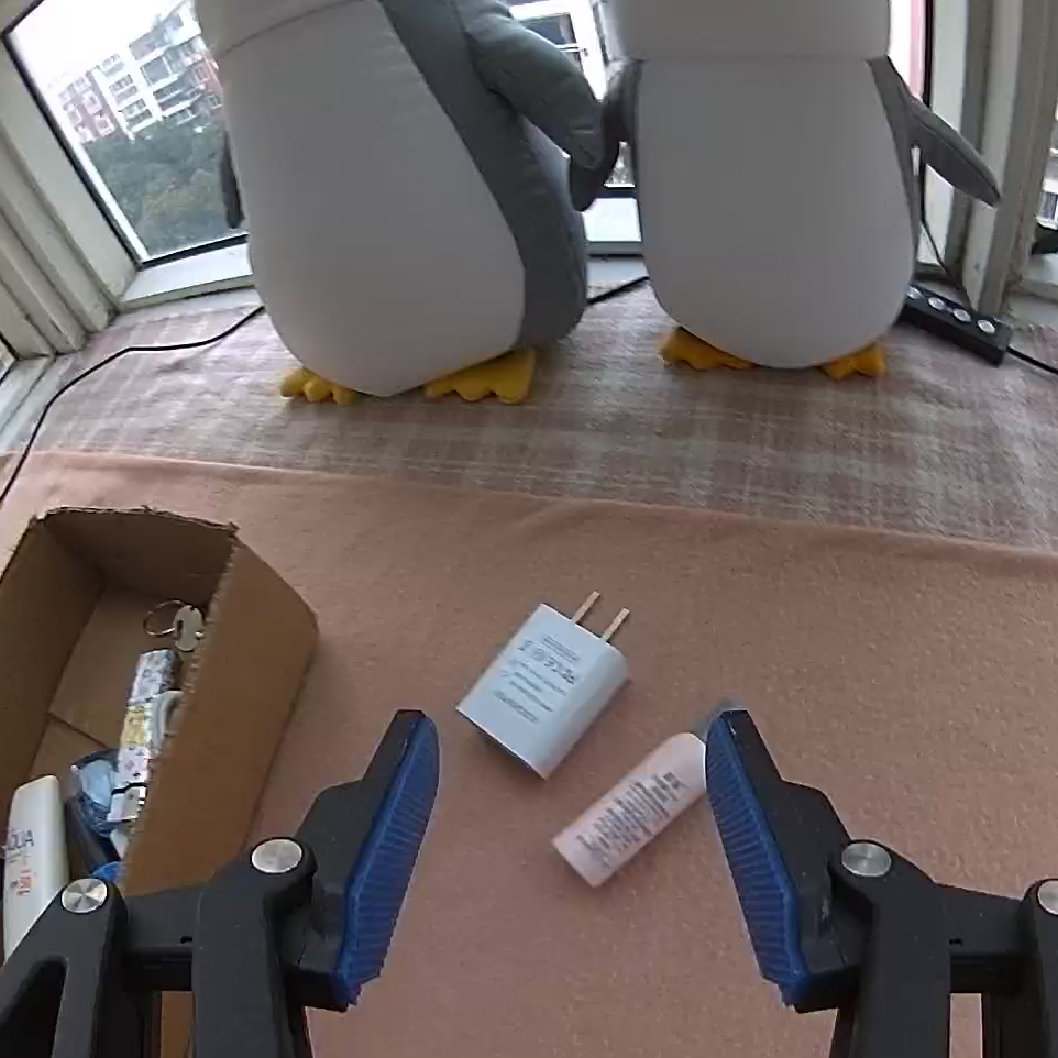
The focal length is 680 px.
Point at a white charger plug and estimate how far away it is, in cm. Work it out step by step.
Location: (557, 673)
Edge pixels: (511, 637), (602, 708)
Apparent span = √((602 - 511)² + (708 - 637)²) = 115 px
Physical span ≈ 3.8 cm
Distance from the camera = focal length × physical span / apparent span = 680 × 3.8 / 115 = 22.5 cm
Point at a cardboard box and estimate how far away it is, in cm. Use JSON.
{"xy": [37, 693], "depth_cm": 26.3}
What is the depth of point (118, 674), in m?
0.27
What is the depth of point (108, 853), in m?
0.21
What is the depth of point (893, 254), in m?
0.23
